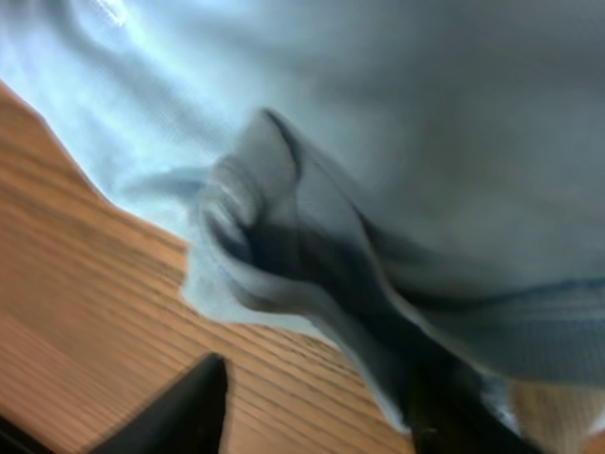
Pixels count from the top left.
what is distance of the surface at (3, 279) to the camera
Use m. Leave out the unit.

0.205

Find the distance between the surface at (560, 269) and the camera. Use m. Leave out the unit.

0.103

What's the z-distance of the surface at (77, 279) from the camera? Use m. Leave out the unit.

0.190

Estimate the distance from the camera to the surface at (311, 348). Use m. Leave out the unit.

0.166

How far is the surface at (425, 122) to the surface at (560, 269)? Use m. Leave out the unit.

0.052

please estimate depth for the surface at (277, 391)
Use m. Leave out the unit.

0.179

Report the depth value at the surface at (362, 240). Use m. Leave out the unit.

0.113

